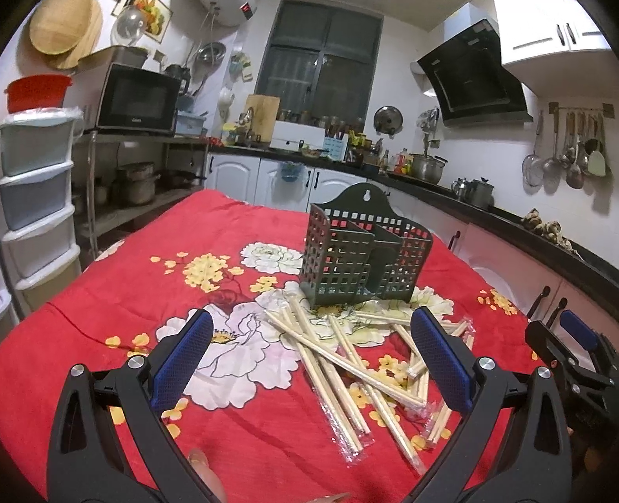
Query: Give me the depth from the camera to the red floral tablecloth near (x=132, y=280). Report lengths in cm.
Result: 25.9
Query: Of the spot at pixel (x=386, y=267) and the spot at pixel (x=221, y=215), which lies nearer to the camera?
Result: spot at pixel (x=386, y=267)
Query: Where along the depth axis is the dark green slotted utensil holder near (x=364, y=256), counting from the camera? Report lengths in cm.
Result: 30.3
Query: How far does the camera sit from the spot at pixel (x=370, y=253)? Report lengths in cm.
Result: 30.5
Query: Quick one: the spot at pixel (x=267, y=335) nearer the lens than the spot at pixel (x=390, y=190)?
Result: yes
